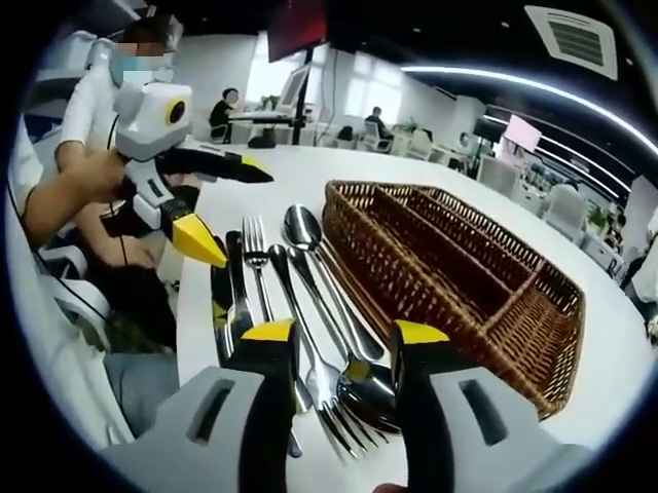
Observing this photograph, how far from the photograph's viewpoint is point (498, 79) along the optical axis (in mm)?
2515

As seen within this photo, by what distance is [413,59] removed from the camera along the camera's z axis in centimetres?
341.0

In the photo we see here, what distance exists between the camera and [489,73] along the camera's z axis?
245.2cm

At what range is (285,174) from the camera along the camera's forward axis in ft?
1.51

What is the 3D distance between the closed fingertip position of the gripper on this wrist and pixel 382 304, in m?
0.06

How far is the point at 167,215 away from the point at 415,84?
5685mm

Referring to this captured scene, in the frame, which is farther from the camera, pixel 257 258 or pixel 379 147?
pixel 379 147

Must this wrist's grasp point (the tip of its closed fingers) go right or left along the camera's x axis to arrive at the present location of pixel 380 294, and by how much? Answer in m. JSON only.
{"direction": "right", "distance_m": 0.025}

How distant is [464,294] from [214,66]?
4326 mm

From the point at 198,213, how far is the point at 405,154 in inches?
159.01

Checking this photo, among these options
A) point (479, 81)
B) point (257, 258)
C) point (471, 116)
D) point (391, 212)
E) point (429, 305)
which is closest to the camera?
point (429, 305)

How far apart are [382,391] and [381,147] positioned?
179.93 inches

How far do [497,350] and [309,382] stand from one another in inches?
4.70

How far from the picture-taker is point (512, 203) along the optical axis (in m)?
0.75

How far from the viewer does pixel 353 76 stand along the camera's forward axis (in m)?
3.64

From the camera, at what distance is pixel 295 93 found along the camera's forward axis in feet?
2.58

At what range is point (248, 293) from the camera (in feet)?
0.55

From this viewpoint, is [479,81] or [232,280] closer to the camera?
[232,280]

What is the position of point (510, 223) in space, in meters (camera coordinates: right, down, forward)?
(0.486, -0.019, 0.486)

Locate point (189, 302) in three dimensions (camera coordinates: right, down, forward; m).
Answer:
(-0.125, 0.060, 0.140)

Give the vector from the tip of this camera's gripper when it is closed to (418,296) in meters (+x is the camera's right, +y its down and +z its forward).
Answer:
(0.047, -0.005, 0.023)

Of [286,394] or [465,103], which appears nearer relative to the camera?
[286,394]

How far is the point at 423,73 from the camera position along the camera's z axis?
3932mm

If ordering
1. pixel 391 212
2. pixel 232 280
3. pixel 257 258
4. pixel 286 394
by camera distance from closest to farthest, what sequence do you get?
pixel 286 394 → pixel 232 280 → pixel 257 258 → pixel 391 212

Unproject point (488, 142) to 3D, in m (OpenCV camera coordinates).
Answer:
(2.569, -1.526, 2.919)

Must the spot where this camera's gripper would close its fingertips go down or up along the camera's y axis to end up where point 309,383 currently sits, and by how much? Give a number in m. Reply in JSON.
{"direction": "down", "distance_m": 0.044}

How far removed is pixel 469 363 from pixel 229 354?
0.14 metres
